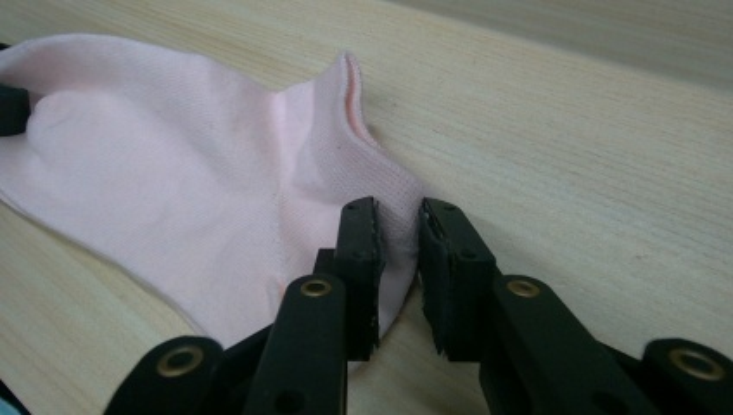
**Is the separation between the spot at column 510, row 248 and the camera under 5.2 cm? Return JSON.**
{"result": false}

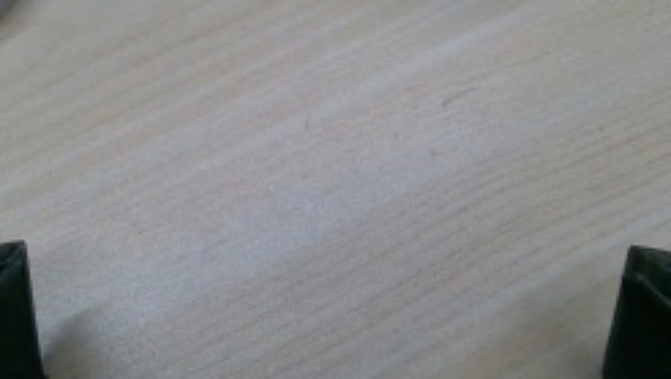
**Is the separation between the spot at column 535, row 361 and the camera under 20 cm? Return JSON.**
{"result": true}

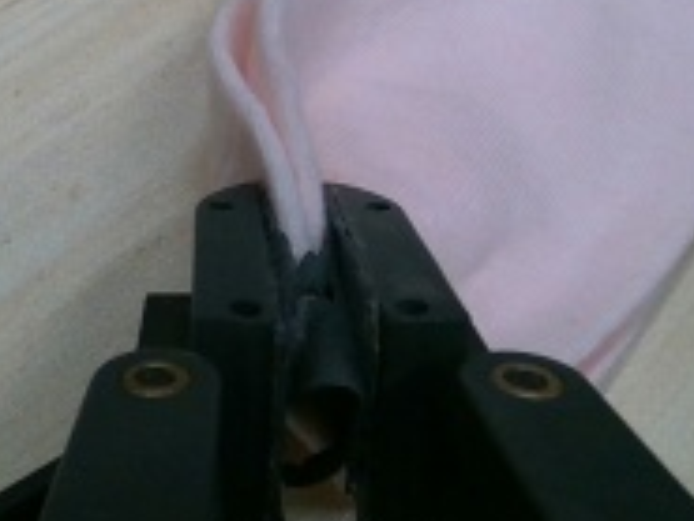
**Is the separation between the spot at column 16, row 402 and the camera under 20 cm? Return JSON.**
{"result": true}

